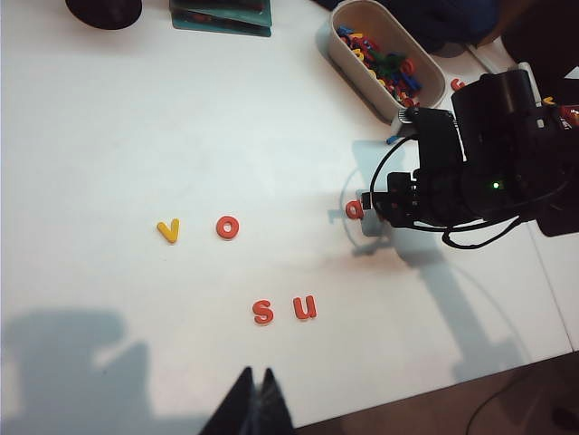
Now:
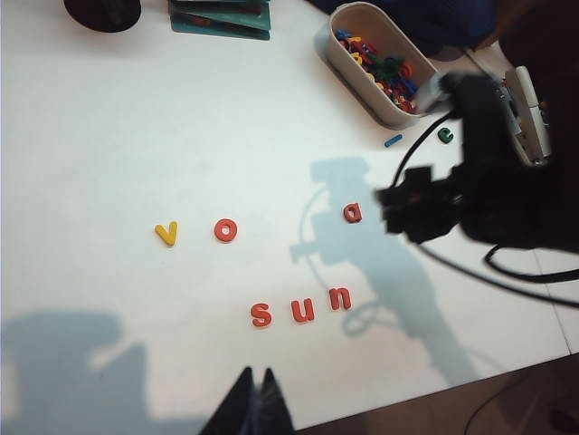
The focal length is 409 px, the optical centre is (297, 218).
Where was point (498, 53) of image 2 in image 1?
[500, 48]
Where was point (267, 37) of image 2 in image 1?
[268, 34]
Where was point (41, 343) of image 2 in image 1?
[42, 341]
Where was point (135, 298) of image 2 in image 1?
[136, 296]
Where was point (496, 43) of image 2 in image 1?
[498, 39]
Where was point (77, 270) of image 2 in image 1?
[78, 268]
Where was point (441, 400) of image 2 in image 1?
[442, 398]
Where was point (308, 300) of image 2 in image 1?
[310, 297]
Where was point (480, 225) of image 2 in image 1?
moved
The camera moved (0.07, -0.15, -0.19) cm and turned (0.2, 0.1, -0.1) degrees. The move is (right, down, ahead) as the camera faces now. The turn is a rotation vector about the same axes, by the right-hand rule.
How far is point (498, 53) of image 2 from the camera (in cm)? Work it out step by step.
Same point in image 1: (500, 48)
Lens distortion: small
Without the rotation = (500, 48) rotated by (-0.2, -0.1, 0.1) degrees = (499, 50)
Shift in y = 50 - 53 = -3 px, too small to triangulate
Depth by eye ~ 73.7 cm
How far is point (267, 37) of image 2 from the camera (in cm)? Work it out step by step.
Same point in image 1: (268, 34)
Lens distortion: small
Without the rotation = (268, 34) rotated by (-0.2, -0.1, 0.1) degrees = (268, 36)
Shift in x = 268 - 267 = 1 px, too small to triangulate
Depth by eye ~ 56.4 cm
